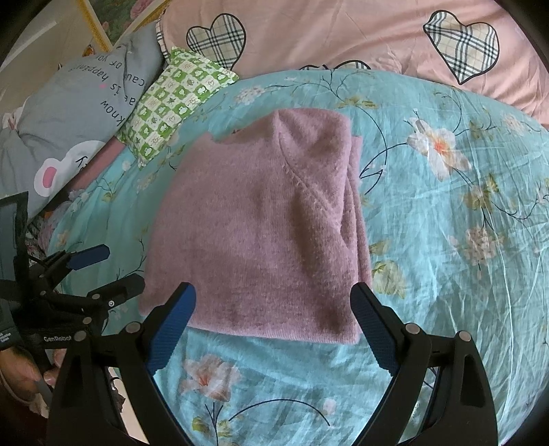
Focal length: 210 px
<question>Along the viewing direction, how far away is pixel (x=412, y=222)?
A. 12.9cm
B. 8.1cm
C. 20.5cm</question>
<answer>C</answer>
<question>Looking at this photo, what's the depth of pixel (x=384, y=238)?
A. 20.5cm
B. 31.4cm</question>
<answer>A</answer>
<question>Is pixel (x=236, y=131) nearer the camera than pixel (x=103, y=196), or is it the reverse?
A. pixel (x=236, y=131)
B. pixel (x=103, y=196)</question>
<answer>A</answer>
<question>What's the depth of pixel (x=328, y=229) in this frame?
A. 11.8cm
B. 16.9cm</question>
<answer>B</answer>
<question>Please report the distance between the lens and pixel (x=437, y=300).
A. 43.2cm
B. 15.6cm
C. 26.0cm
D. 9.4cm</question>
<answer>B</answer>
